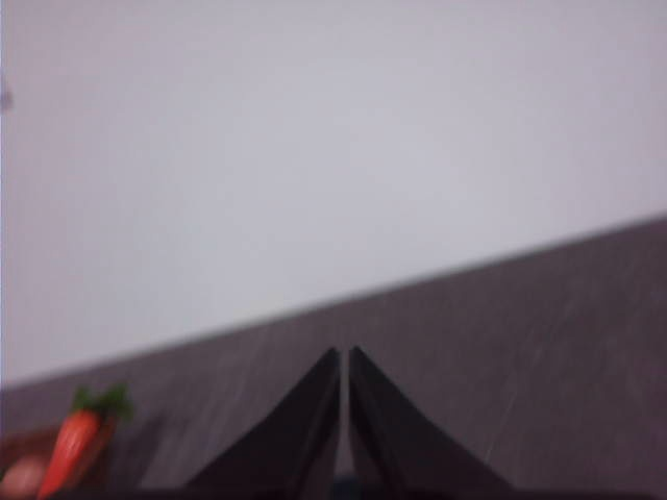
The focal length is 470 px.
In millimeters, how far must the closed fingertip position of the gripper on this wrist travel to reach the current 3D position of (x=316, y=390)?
28

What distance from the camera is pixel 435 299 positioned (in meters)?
0.695

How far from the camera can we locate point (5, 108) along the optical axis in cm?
69.4

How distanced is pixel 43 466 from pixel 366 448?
1.849 ft

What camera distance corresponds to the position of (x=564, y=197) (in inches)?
27.88

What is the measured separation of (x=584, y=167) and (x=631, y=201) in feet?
0.307

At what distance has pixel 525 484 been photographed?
1.185 ft

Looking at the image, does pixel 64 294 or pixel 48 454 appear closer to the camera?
pixel 48 454

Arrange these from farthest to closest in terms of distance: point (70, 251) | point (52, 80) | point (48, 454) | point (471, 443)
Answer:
point (70, 251), point (52, 80), point (48, 454), point (471, 443)

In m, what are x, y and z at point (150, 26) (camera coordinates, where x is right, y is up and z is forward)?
(-0.262, 0.305, 0.647)

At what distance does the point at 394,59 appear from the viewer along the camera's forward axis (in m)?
0.647

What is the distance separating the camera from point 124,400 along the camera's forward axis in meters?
0.532

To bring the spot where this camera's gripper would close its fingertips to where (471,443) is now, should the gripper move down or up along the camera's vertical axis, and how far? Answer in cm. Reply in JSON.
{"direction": "down", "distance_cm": 14.2}

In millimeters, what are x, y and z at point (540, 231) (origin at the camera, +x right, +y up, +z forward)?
(308, 26, 731)

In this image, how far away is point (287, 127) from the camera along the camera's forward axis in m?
0.686

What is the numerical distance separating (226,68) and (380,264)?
372 mm

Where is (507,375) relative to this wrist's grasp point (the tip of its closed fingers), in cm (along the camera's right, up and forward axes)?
(17.0, -10.2, 36.5)

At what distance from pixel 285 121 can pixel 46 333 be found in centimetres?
58.3

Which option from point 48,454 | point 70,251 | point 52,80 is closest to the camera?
point 48,454

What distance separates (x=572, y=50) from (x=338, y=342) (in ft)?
1.668

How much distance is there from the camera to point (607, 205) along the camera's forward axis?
710 mm

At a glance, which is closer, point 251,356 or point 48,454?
point 48,454

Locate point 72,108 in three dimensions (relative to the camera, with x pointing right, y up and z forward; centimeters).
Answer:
(-39.4, 20.5, 69.1)

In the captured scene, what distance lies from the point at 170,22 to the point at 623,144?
2.156 ft

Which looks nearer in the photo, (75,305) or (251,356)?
(251,356)

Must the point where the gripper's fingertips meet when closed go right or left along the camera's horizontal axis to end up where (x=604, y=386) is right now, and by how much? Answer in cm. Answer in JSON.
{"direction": "right", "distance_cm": 23.9}

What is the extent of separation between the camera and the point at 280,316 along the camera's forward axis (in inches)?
31.92
